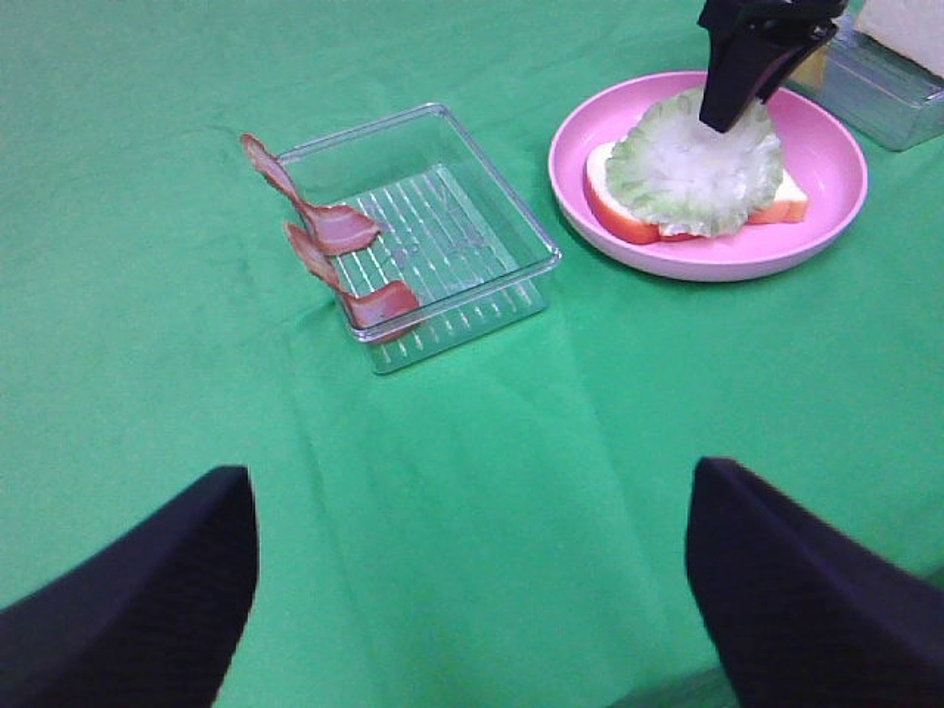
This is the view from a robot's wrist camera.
Input: How far am I from the bacon tray at pixel (474, 223), measured at the fingertips? Tell me briefly.
Output: About 0.417 meters.
